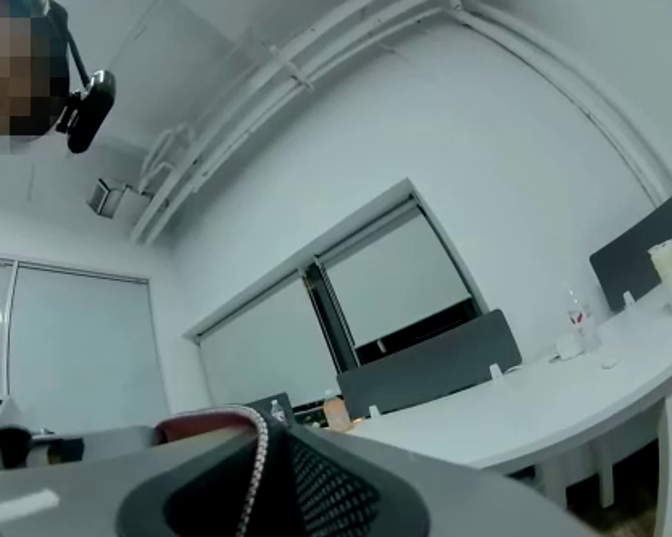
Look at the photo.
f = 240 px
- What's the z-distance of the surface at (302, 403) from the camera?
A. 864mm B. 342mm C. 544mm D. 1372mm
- D
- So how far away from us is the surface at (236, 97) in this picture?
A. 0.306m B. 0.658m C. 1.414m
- C
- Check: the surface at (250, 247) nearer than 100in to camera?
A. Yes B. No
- A
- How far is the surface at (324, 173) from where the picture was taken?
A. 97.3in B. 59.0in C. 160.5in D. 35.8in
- B
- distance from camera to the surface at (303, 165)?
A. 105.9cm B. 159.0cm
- B
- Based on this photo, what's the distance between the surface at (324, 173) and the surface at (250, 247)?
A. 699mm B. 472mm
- A
